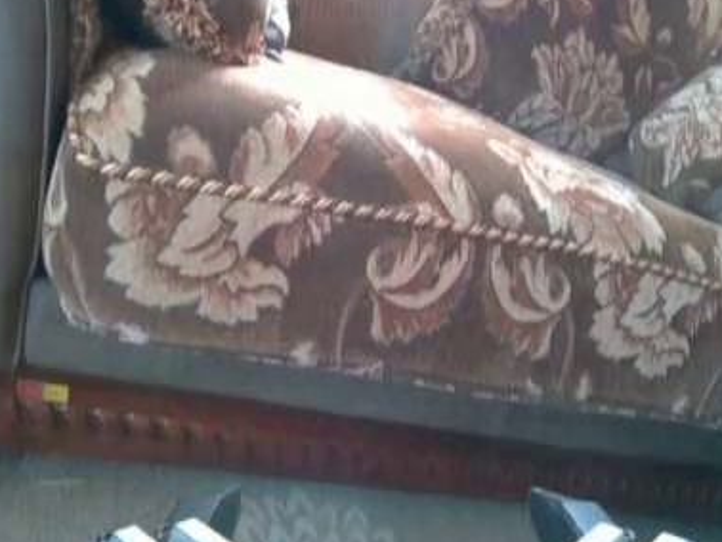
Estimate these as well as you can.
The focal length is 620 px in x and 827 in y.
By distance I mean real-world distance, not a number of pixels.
* **Distance (pixel column 686, row 205, pixel column 245, row 88):** 94.1 cm
* **pixel column 199, row 287 / pixel column 581, row 327 distance:** 49.6 cm
* **pixel column 358, row 447 distance to camera:** 88.3 cm
* **pixel column 199, row 287 depth from viewpoint:** 66.0 cm
